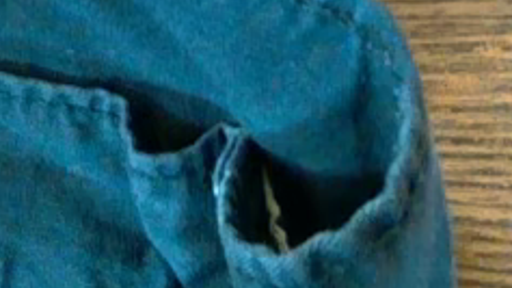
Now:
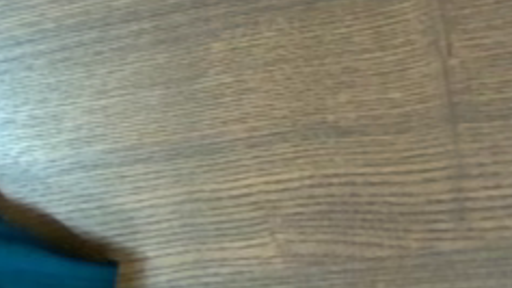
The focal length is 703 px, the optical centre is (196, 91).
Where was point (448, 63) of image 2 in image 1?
out of view
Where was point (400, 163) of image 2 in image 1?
out of view
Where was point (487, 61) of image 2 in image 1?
out of view
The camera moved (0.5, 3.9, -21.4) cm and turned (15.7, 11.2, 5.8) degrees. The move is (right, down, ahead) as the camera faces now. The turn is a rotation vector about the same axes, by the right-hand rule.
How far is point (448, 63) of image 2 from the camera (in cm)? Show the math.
Match in image 1: out of view, so can't triangulate
Depth by eye: about 27.4 cm
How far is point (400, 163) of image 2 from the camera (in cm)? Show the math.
Match in image 1: out of view, so can't triangulate
Depth by eye: about 27.6 cm
